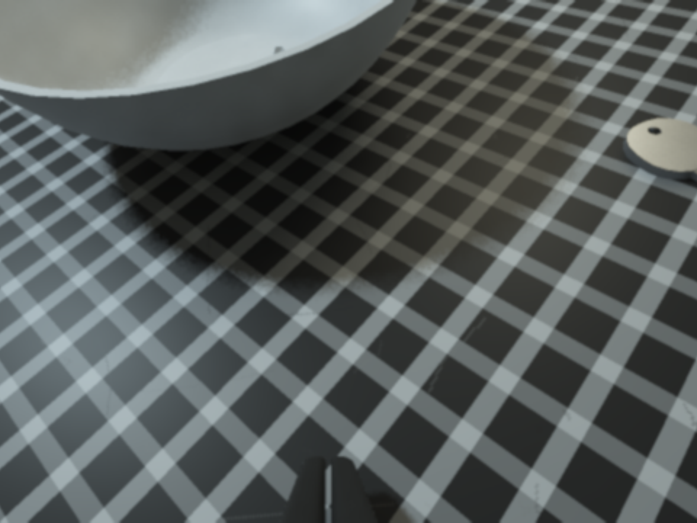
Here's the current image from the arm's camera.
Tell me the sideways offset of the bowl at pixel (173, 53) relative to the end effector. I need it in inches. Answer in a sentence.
Taken left-right from the claw, the bowl at pixel (173, 53) is located 2.8in left.

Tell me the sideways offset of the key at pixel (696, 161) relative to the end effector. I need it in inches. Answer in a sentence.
Taken left-right from the claw, the key at pixel (696, 161) is located 4.3in right.

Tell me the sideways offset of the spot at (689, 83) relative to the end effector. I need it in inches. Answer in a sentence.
Taken left-right from the claw, the spot at (689, 83) is located 5.0in right.

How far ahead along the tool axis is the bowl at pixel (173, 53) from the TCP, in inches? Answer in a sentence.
The approach-axis offset between the TCP and the bowl at pixel (173, 53) is 5.8in.

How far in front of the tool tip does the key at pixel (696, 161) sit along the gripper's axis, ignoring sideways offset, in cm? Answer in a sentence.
The gripper's remaining advance to be level with the key at pixel (696, 161) is 5.7cm.

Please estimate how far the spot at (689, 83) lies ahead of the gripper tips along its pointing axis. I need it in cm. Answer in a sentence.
Only counting the approach direction, the spot at (689, 83) is forward of the fingertip plane by 9.1cm.

